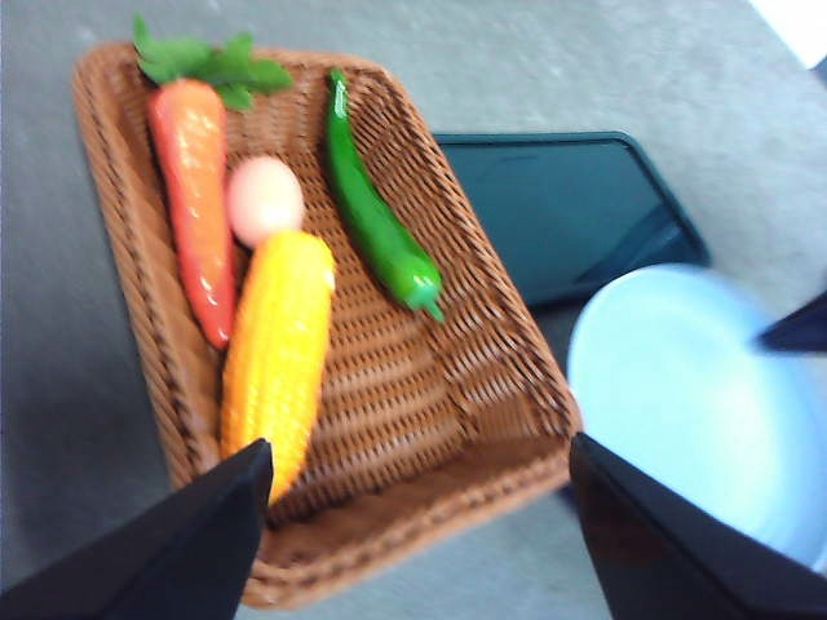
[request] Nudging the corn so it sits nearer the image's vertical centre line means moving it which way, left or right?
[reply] right
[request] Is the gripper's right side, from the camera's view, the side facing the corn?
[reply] no
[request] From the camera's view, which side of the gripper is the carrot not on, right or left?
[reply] right
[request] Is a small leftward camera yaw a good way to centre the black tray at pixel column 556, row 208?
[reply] no
